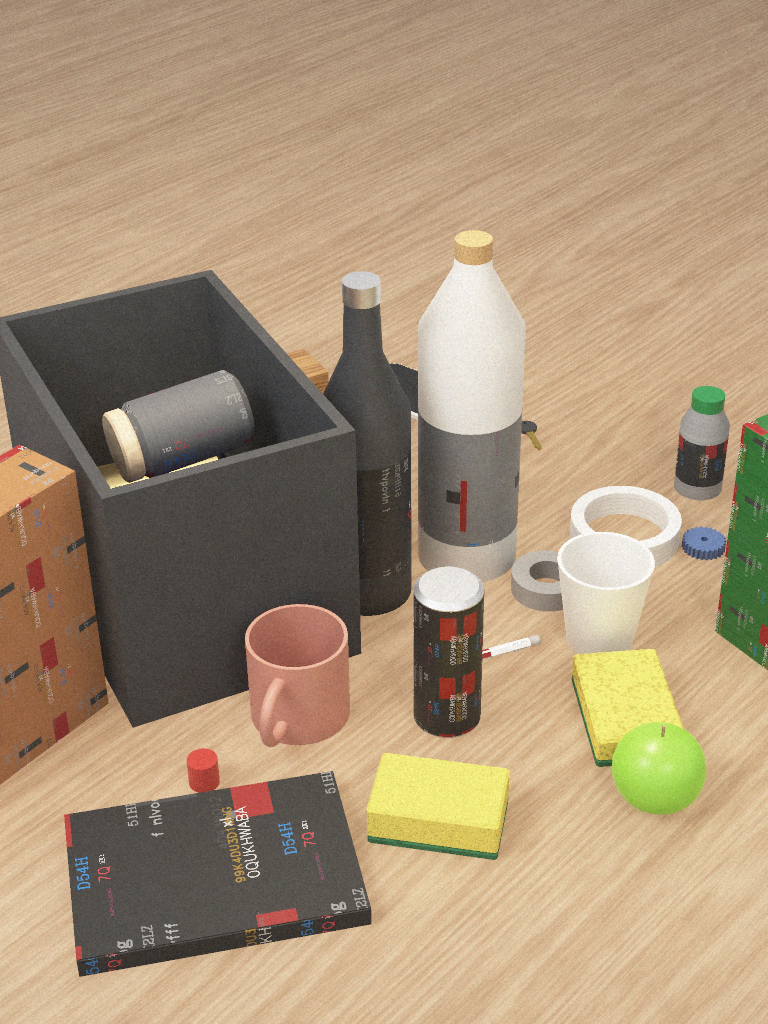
Quick one: depth of the bottle located at 376,447? Report lengths in metres. 1.31
Quick one: depth of point 754,550? Report lengths in metres. 1.31
Quick one: depth of the jar located at 179,426? Report lengths in metres. 1.33
Quick one: depth of the book located at 212,873? Report lengths in metres. 1.15
Quick one: depth of point 336,886? Report lengths in metres. 1.14
Quick one: depth of the can located at 447,651? Report lengths in metres. 1.23
